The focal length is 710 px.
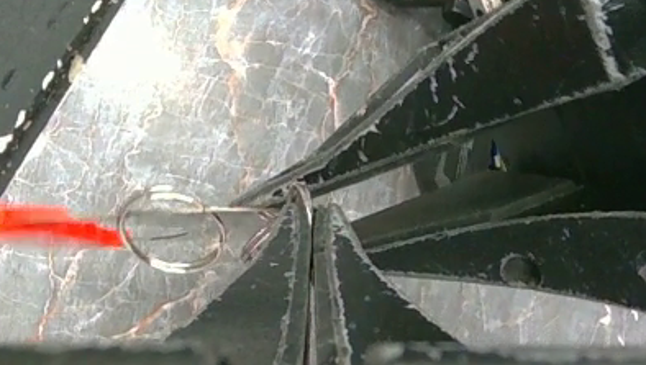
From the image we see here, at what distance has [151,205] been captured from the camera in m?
0.326

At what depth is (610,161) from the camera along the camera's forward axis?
0.146m

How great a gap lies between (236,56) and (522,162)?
0.651 feet

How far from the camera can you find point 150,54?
329 millimetres

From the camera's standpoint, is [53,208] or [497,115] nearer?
[497,115]

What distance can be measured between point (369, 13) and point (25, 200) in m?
0.196

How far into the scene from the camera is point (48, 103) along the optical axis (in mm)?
310

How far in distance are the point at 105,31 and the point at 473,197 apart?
216mm

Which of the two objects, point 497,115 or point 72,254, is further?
point 72,254

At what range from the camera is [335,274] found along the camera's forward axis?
0.103m

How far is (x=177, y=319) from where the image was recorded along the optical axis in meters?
0.328

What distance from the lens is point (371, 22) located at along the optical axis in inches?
14.88

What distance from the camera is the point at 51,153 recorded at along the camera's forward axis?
30.9 cm

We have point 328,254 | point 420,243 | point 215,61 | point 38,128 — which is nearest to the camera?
point 328,254

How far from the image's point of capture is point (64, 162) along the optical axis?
311 mm

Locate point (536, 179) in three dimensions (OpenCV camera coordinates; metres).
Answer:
(0.050, -0.001, 0.165)

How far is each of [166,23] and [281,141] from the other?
8.0 cm

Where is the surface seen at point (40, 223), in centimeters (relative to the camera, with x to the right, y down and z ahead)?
(-12.2, 1.7, 30.6)

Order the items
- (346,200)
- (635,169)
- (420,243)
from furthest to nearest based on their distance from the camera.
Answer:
(346,200), (420,243), (635,169)

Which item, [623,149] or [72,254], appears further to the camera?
[72,254]

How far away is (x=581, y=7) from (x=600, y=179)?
5.0 centimetres

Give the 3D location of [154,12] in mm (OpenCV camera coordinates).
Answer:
(-80, -81, 331)

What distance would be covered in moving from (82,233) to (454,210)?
0.201 meters
